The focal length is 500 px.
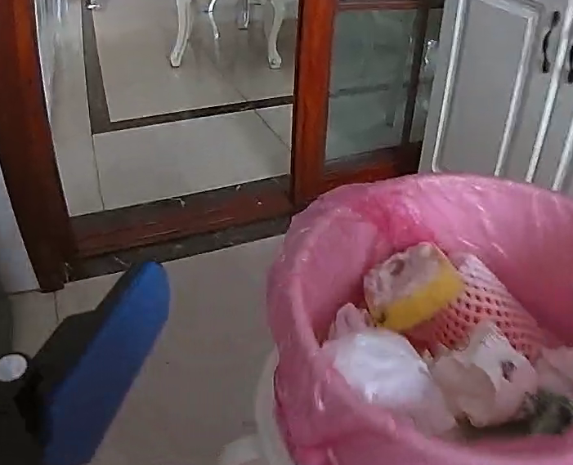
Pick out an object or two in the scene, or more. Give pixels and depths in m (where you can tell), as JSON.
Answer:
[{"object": "tiled floor", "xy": [183, 171], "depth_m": 1.590}, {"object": "pink foam net", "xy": [494, 310]}, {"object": "crumpled white bag", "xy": [383, 367], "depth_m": 0.258}, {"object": "yellow sponge", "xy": [408, 293], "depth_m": 0.329}]

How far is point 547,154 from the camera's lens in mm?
912

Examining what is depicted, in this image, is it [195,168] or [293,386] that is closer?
[293,386]

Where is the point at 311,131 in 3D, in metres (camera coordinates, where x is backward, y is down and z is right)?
(-1.295, -0.261, 0.063)

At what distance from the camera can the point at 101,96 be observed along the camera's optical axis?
6.658 feet

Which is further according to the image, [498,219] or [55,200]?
[55,200]

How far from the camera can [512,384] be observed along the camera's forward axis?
0.851 feet

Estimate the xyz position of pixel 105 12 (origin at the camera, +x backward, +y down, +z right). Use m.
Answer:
(-3.103, -1.429, -1.309)

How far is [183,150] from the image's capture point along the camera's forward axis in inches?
66.48

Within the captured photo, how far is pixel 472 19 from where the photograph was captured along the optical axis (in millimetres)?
986

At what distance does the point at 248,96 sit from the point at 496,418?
6.392ft

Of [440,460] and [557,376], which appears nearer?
[440,460]

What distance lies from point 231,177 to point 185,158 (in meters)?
0.19

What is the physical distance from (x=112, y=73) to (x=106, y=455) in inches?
74.47

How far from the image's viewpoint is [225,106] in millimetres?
1976

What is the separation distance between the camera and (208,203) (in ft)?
4.80

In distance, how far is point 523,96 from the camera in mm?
922

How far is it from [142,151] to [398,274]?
4.842ft
